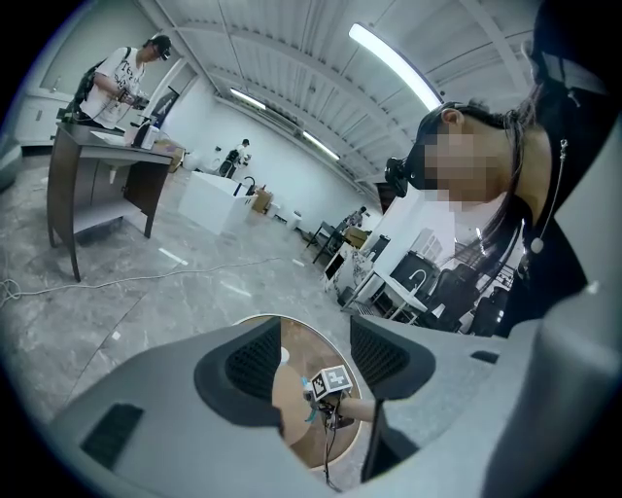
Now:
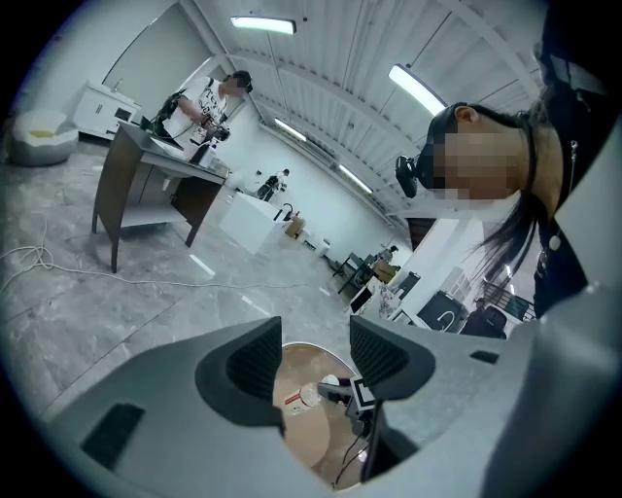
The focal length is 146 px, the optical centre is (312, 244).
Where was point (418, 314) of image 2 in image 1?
[391, 274]
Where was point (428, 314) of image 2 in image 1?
[400, 274]
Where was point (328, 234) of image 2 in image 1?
[297, 206]
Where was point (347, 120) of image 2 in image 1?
[308, 84]
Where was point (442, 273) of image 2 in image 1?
[412, 234]
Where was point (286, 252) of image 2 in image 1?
[255, 229]
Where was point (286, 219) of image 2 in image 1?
[249, 193]
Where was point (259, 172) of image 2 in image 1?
[218, 148]
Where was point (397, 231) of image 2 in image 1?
[367, 197]
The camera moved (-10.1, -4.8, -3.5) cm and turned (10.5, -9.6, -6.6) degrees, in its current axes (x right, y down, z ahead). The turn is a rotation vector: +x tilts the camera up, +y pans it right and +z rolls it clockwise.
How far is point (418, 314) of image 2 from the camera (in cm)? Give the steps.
In image 1: (391, 274)
Lens distortion: too large to triangulate
Depth ≈ 173.0 cm
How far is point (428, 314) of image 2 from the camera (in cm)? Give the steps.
In image 1: (400, 274)
Lens distortion: too large to triangulate
Depth ≈ 159.3 cm
